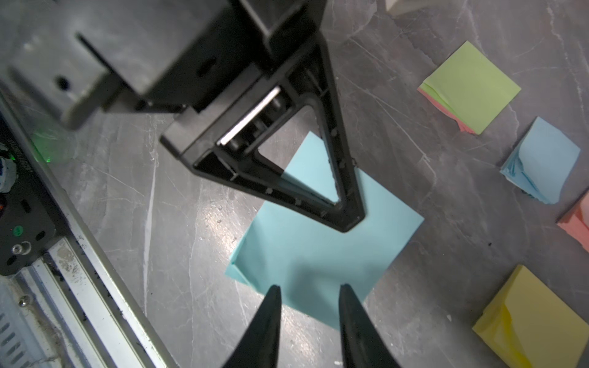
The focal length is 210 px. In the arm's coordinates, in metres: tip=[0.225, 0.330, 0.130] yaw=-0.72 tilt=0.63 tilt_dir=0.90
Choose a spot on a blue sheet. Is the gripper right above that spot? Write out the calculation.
Blue sheet: pixel (293, 253)
Spot straight below the gripper: (306, 285)
Gap right in the image ≈ -0.007 m
Gap up in the image ≈ 0.016 m
Image right, in the arm's axes = (cos(yaw), sin(yaw)) = (cos(-0.72), sin(-0.72)) = (0.752, -0.659)
Image up, in the arm's axes = (-sin(yaw), cos(yaw)) = (0.659, 0.752)
Move = gap right · image right + gap up · image up = -0.007 · (0.752, -0.659) + 0.016 · (0.659, 0.752) = (0.005, 0.017) m
Target = tip + move = (0.225, 0.330) + (0.005, 0.017) = (0.230, 0.347) m
Length of the move = √(0.005² + 0.017²) = 0.018 m
Lined up (within 0.02 m)? 0.018 < 0.02, so yes
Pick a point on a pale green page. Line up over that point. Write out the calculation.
Pale green page: pixel (473, 87)
Spot straight below the gripper: (306, 285)
Gap right in the image ≈ 0.174 m
Gap up in the image ≈ 0.162 m
Image right, in the arm's axes = (cos(yaw), sin(yaw)) = (cos(-0.72), sin(-0.72)) = (0.752, -0.659)
Image up, in the arm's axes = (-sin(yaw), cos(yaw)) = (0.659, 0.752)
Move = gap right · image right + gap up · image up = 0.174 · (0.752, -0.659) + 0.162 · (0.659, 0.752) = (0.238, 0.007) m
Target = tip + move = (0.225, 0.330) + (0.238, 0.007) = (0.463, 0.337) m
Length of the move = √(0.238² + 0.007²) = 0.238 m
Lined up already (within 0.02 m)? 0.238 ≥ 0.02, so no
